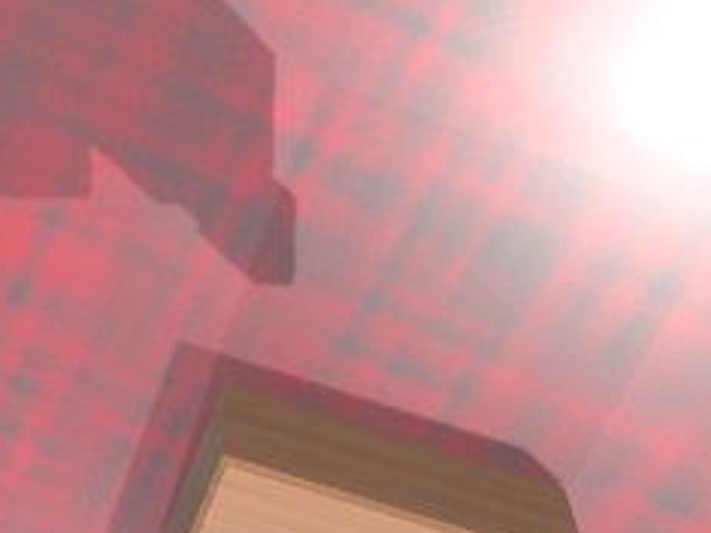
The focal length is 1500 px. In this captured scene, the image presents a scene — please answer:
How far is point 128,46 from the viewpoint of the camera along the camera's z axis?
7.11 inches

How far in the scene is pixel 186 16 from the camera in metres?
0.179

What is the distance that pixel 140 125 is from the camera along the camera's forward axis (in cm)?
18.5

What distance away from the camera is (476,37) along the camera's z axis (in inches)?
7.20
